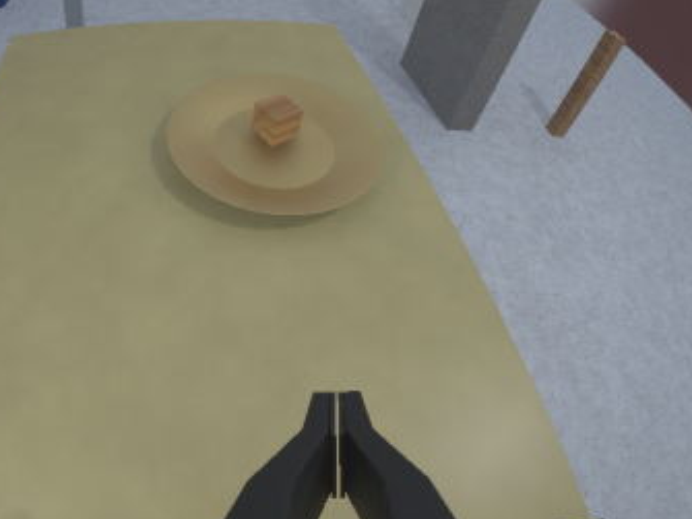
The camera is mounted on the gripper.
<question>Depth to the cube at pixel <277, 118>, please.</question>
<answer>roughly 463 millimeters</answer>
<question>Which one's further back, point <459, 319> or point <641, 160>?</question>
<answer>point <641, 160></answer>
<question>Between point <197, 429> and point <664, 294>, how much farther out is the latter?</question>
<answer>roughly 1262 millimeters</answer>
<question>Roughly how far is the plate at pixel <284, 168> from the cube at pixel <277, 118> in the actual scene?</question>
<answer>roughly 54 millimeters</answer>
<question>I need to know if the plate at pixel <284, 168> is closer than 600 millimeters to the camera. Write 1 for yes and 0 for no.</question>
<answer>1</answer>
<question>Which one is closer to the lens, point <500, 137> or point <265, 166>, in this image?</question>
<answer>point <265, 166></answer>
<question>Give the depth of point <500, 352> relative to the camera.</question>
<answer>roughly 414 millimeters</answer>
